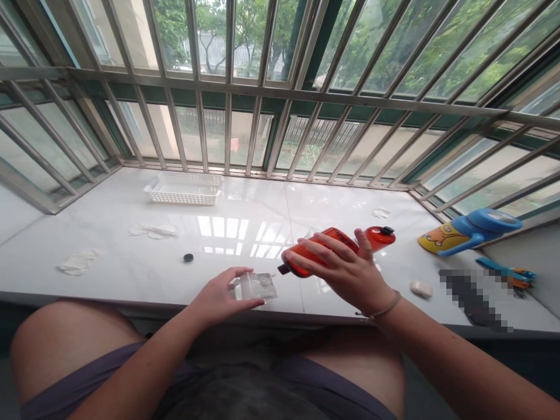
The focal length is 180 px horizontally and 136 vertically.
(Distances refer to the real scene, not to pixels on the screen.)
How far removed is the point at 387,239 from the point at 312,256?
1.046 ft

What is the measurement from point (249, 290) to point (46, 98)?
88.7 centimetres

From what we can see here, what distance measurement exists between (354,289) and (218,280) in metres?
0.242

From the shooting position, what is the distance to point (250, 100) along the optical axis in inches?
23.68

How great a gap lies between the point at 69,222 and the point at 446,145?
57.33 inches

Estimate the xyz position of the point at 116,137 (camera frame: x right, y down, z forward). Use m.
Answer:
(-0.717, -0.423, 0.662)

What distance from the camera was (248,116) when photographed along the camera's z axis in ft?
14.123

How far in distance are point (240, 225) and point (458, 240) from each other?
1.042 m

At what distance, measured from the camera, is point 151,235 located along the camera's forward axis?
490 mm

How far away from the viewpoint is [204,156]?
0.716 meters

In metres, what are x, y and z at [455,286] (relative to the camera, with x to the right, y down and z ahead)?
(0.490, 0.290, 0.630)

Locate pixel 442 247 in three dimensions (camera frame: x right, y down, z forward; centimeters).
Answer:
(49.0, 15.3, 67.0)

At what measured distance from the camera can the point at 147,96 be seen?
0.522 m

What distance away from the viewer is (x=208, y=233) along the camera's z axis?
134.3 cm

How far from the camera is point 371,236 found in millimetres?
543

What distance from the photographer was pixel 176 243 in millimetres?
500

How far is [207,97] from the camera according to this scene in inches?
22.01
